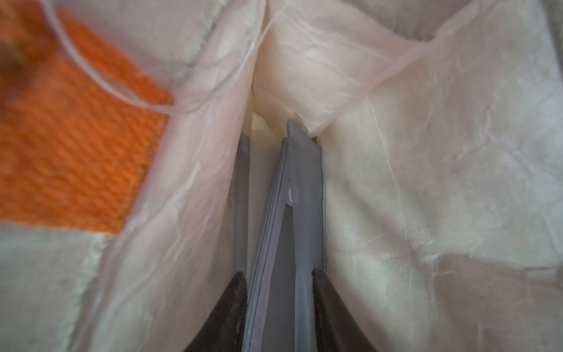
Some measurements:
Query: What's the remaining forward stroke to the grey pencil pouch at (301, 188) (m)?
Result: 0.107 metres
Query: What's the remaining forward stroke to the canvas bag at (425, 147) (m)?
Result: 0.080 metres
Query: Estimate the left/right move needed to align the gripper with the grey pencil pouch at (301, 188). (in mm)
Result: Right: 22 millimetres
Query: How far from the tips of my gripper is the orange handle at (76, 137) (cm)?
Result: 9.0 centimetres
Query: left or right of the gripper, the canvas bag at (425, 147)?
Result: Right
